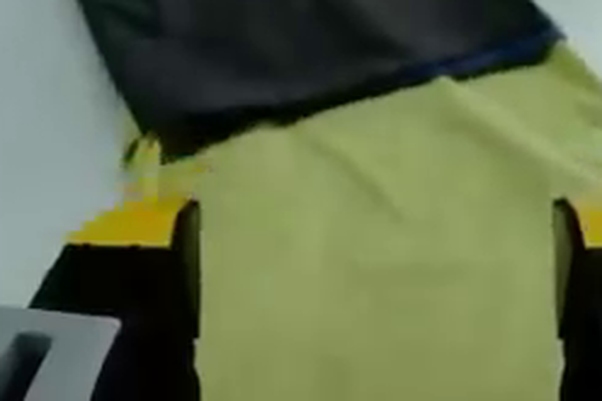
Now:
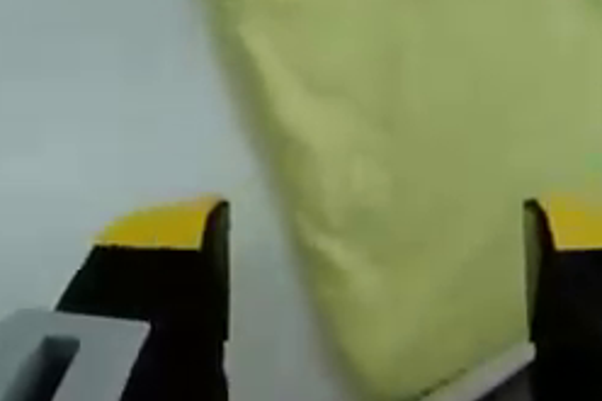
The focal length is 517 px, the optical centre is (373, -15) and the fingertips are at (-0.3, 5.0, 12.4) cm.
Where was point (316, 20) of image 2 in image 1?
[253, 364]
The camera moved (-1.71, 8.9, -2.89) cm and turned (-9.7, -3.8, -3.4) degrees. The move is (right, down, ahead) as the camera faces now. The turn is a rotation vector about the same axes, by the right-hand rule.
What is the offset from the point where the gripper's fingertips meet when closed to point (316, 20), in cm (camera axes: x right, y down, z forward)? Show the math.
Match in image 1: (253, 364)
Lens distortion: too large to triangulate
Estimated depth ~ 19.2 cm
Right of the camera = (x - centre x) * depth / focal length = (316 - 373) * 19.2 / 517 = -2.1 cm
Down from the camera = (y - centre y) * depth / focal length = (20 - (-15)) * 19.2 / 517 = 1.3 cm
Offset = (right, down, depth) - fingertips = (-2.1, 1.3, 19.2) - (-0.3, 5.0, 12.4) = (-1.8, -3.7, 6.8) cm
Is that point where the fingertips would close? no
